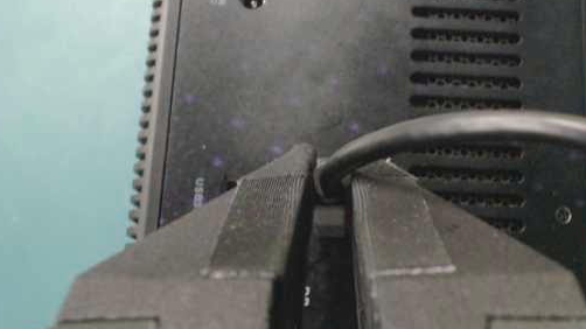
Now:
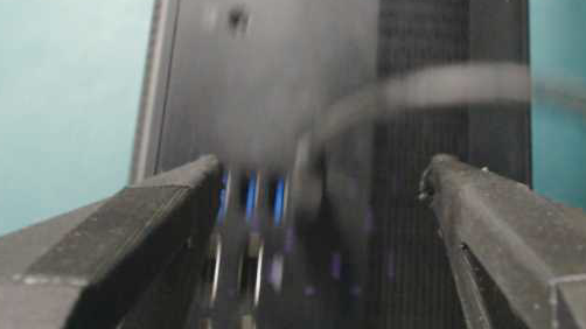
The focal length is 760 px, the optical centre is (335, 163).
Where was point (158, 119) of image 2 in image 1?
[164, 120]
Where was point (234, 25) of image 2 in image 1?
[246, 7]
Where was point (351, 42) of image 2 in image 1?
[382, 22]
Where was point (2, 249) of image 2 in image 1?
on the gripper
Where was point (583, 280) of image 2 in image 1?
on the gripper
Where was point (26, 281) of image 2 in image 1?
on the gripper
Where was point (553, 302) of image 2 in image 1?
on the gripper
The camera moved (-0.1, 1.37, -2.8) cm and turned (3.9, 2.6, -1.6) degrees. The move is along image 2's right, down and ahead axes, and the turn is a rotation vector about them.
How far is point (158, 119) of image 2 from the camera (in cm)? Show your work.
Match in image 1: (164, 120)
Lens distortion: small
Corrected for the turn = (164, 120) rotated by (-3.9, -2.6, 1.6) degrees = (128, 166)
Disparity in y = 166 − 119 = 47 px
Pixels from centre = 166 − 163 = 3 px
Depth = (focal length × move down − pixels from centre × move ahead) / disparity = (760 × 1.37 − 3 × (-2.8)) / 47 = (1041.2 − (-8.4)) / 47 = 1049.6 / 47 = 22.3 cm
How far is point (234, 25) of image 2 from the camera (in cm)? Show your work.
Match in image 1: (246, 7)
Lens distortion: small
Corrected for the turn = (246, 7) rotated by (-3.9, -2.6, 1.6) degrees = (216, 57)
Disparity in y = 57 − 25 = 32 px
Pixels from centre = 57 − 163 = -106 px
Depth = (focal length × move down − pixels from centre × move ahead) / disparity = (760 × 1.37 − (-106) × (-2.8)) / 32 = (1041.2 − 296.8) / 32 = 744.4 / 32 = 23.3 cm
